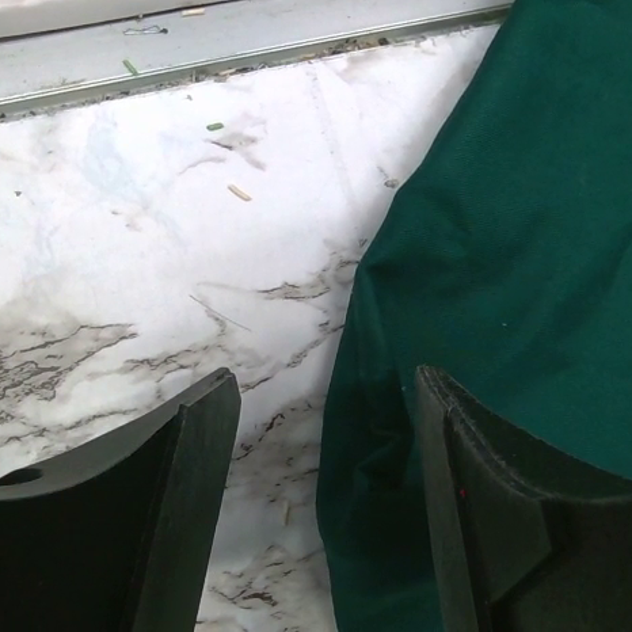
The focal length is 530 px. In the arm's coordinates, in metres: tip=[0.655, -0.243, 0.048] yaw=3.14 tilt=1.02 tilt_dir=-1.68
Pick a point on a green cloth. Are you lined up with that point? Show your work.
Green cloth: at (577, 255)
Where the gripper would land if lowered vertically: (317, 380)
Offset right in the image ≈ 0.087 m
Offset up in the image ≈ 0.041 m
Image right, in the arm's axes = (cos(yaw), sin(yaw)) = (cos(3.14), sin(3.14)) = (-1.000, 0.002)
Image up, in the arm's axes = (-sin(yaw), cos(yaw)) = (-0.002, -1.000)
Move = offset right × image right + offset up × image up = 0.087 × (-1.000, 0.002) + 0.041 × (-0.002, -1.000) = (-0.087, -0.041) m
Target = tip + move = (0.655, -0.243) + (-0.087, -0.041) = (0.568, -0.284) m
Distance to move = √((-0.087)² + (-0.041)²) = 0.096 m
Lined up (within 0.02 m)? 0.096 ≥ 0.02, so no
